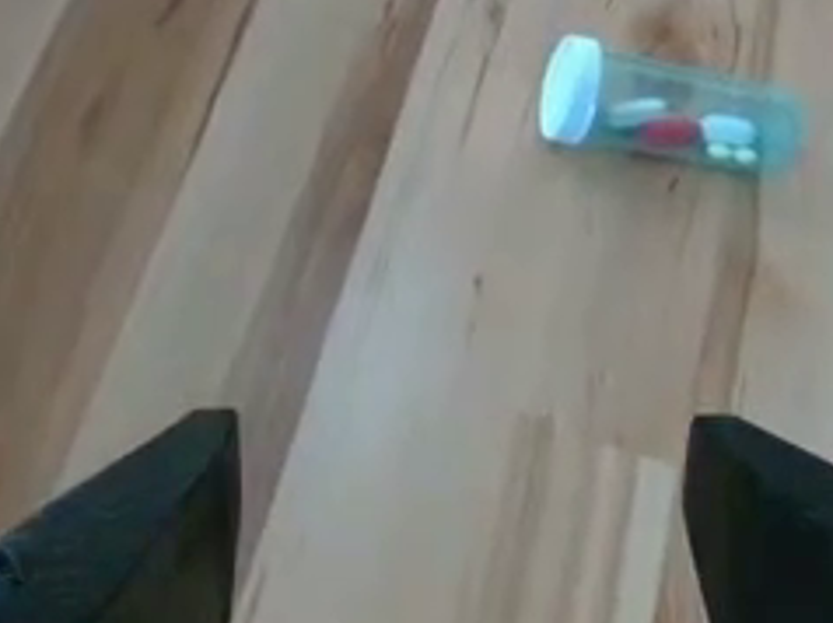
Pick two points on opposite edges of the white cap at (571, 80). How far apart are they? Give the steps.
True span ≈ 2.6 cm
Edges: (563, 141), (578, 37)
Apparent span = sqrt((578 - 563)^2 + (141 - 37)^2) = 105 px
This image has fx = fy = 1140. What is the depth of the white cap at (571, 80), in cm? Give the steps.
Distance = focal length * true span / apparent span = 1140 * 2.6 / 105 = 28.2 cm
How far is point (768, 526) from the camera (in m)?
0.09
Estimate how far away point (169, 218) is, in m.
0.27
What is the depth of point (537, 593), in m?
0.25
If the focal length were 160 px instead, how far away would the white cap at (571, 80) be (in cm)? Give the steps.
Distance = focal length * true span / apparent span = 160 * 2.6 / 105 = 4.0 cm
